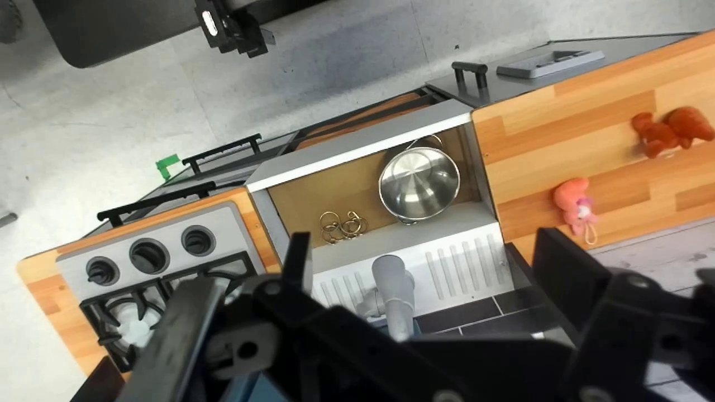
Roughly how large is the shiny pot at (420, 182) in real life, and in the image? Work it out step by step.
Real span ~ 12.2 cm
Edges: (385, 206), (453, 160)
Span in the image = sqrt((453 - 385)**2 + (206 - 160)**2) = 82 px
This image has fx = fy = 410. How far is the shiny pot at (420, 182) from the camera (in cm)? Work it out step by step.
Depth = focal length * real span / span in the image = 410 * 12.2 / 82 = 61.0 cm
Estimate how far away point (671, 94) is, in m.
0.513
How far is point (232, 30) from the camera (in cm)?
37.5
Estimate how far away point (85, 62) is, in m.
0.399
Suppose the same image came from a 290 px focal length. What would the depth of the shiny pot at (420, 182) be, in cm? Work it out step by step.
Depth = focal length * real span / span in the image = 290 * 12.2 / 82 = 43.1 cm
